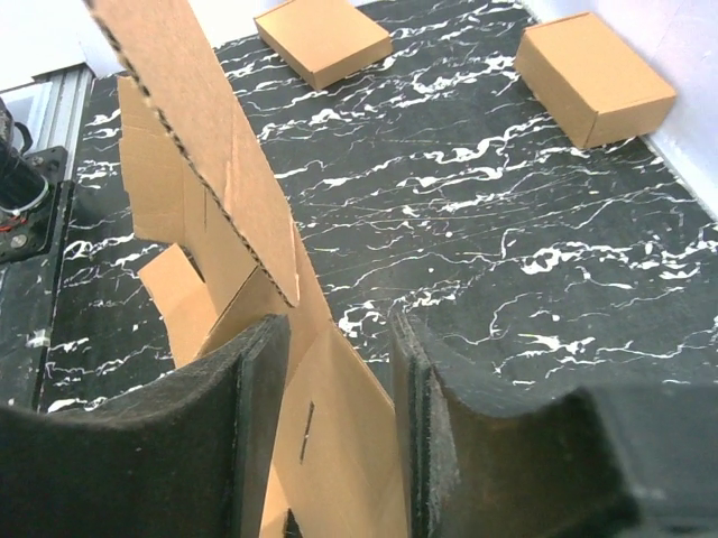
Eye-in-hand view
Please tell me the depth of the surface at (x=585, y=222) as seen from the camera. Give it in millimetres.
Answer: 458 mm
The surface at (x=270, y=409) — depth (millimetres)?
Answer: 137 mm
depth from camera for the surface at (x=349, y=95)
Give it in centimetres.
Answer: 61.9 cm
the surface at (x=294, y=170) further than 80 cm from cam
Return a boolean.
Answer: False
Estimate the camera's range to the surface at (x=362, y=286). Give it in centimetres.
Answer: 45.2 cm
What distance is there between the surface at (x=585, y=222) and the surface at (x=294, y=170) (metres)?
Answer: 0.339 m
